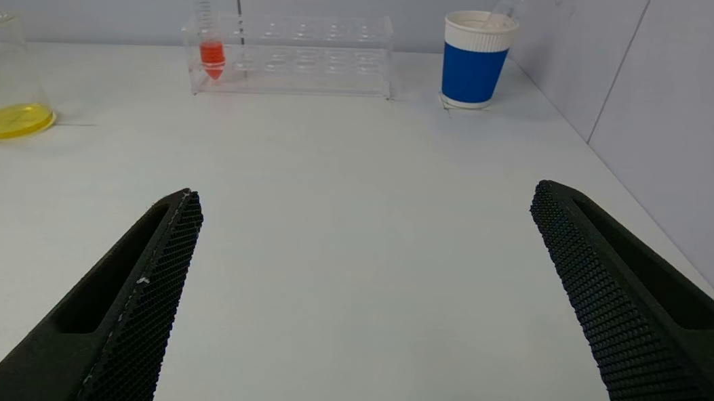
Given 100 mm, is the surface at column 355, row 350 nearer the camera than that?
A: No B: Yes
A
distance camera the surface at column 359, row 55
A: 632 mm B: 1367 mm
A
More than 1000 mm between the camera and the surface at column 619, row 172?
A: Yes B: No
B
